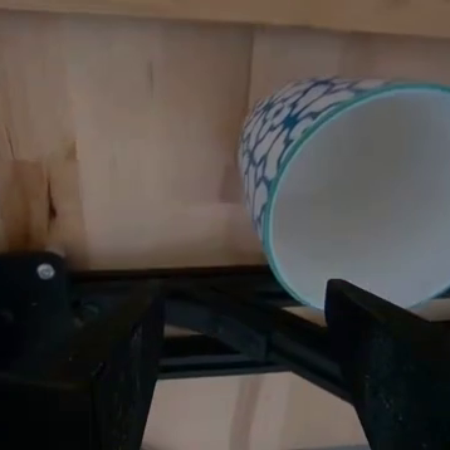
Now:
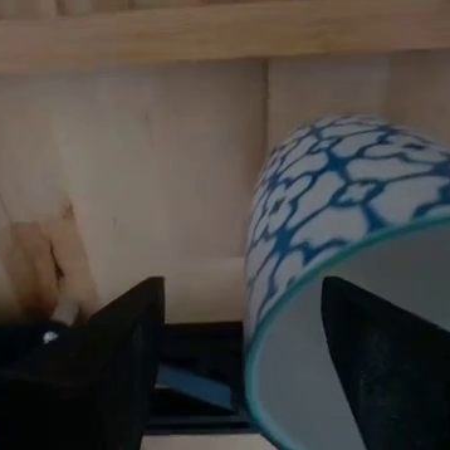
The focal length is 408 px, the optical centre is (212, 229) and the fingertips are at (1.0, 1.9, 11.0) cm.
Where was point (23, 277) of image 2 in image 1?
[14, 215]
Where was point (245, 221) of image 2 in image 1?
[225, 172]
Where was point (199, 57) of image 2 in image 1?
[199, 17]
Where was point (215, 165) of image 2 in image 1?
[204, 119]
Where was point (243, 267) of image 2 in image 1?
[232, 211]
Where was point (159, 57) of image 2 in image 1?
[170, 14]
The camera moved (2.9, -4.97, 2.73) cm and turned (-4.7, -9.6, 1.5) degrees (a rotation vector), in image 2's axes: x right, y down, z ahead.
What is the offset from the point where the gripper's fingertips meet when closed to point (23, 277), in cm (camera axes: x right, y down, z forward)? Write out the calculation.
Match in image 1: (14, 215)
Lens distortion: small
Corrected for the turn = (14, 215) rotated by (4.7, 9.6, -1.5) degrees = (91, 187)
Disparity in y = 187 - 277 = -90 px
Pixels from centre = 187 - 229 = -42 px
Depth = (focal length · move down - pixels from centre · move ahead) / disparity = (408 · (-4.97) - (-42) · 2.73) / (-90) = (-2027.76 - (-114.66)) / (-90) = -1913.1 / (-90) = 21.3 cm
Right of the camera = (x - centre x) · depth / focal length = (23 - 212) · 21.3 / 408 = -9.9 cm
Down from the camera = (y - centre y) · depth / focal length = (277 - 229) · 21.3 / 408 = 2.5 cm
Offset = (right, down, depth) - fingertips = (-9.9, 2.5, 21.3) - (1.0, 1.9, 11.0) = (-10.9, 0.6, 10.3) cm
Between the fingers? no
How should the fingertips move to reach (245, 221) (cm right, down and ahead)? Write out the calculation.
Match in image 1: (225, 172)
Lens distortion: small
Corrected for the turn = (225, 172) rotated by (4.7, 9.6, -1.5) degrees = (293, 135)
Disparity in y = 135 - 221 = -86 px
Pixels from centre = 135 - 229 = -94 px
Depth = (focal length · move down - pixels from centre · move ahead) / disparity = (408 · (-4.97) - (-94) · 2.73) / (-86) = (-2027.76 - (-256.62)) / (-86) = -1771.14 / (-86) = 20.6 cm
Right of the camera = (x - centre x) · depth / focal length = (245 - 212) · 20.6 / 408 = 1.7 cm
Down from the camera = (y - centre y) · depth / focal length = (221 - 229) · 20.6 / 408 = -0.4 cm
Offset = (right, down, depth) - fingertips = (1.7, -0.4, 20.6) - (1.0, 1.9, 11.0) = (0.7, -2.3, 9.6) cm
Between the fingers? no
